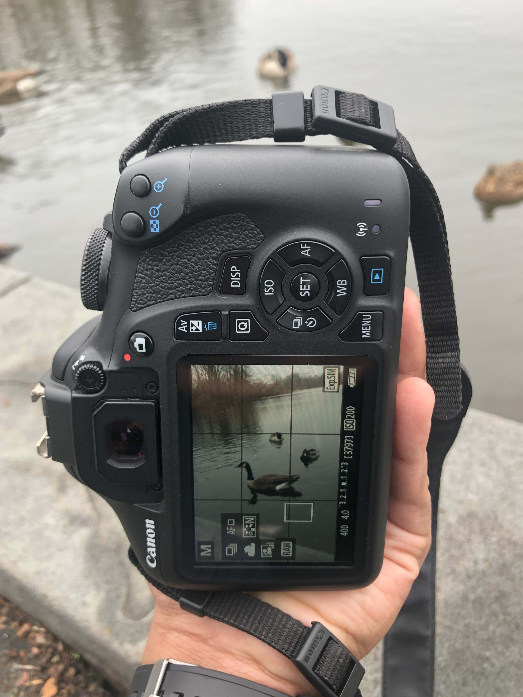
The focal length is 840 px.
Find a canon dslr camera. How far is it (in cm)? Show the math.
Location: (245, 356)
Edge pixels: (210, 586), (287, 95)
Apparent span = sqrt((287 - 210)^2 + (586 - 95)^2) = 497 px
Real span ≈ 14.7 cm
Distance from the camera = focal length * real span / apparent span = 840 * 14.7 / 497 = 24.8 cm
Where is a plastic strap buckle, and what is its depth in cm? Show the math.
Location: (349, 126)
Edge pixels: (313, 104), (397, 136)
Apparent span = sqrt((397 - 313)^2 + (136 - 104)^2) = 90 px
Real span ≈ 2.6 cm
Distance from the camera = focal length * real span / apparent span = 840 * 2.6 / 90 = 24.3 cm
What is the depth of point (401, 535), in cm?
29.0
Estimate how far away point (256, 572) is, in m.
0.265
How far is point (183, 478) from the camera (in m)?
0.259
